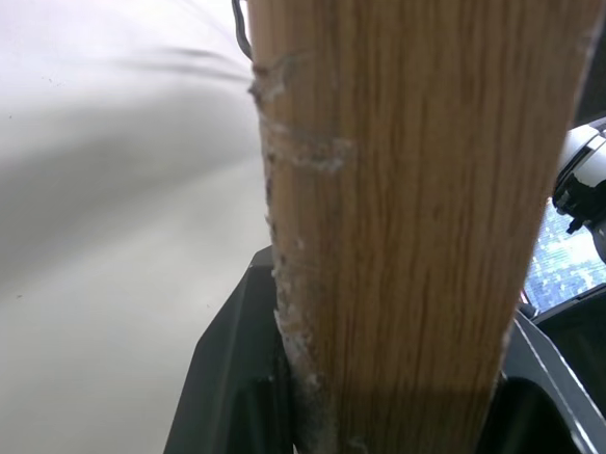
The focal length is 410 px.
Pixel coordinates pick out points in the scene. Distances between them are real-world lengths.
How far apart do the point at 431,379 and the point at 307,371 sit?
0.058 ft

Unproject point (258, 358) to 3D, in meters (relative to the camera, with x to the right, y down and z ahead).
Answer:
(-0.007, 0.019, 0.060)

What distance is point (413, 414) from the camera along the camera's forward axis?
6.0cm

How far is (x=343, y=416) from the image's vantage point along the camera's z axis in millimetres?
61

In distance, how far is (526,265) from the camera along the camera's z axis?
0.06 metres

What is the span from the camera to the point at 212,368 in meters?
0.06

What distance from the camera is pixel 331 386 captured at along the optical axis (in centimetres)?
5.9

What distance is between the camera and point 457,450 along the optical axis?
0.203 feet

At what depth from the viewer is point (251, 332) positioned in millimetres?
64

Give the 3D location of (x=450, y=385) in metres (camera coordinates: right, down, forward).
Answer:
(0.021, 0.023, 0.058)

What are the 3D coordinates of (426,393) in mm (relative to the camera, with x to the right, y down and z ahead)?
(18, 24, 59)

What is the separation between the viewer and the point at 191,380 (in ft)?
0.20

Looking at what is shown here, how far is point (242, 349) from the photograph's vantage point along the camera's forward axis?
2.42 inches
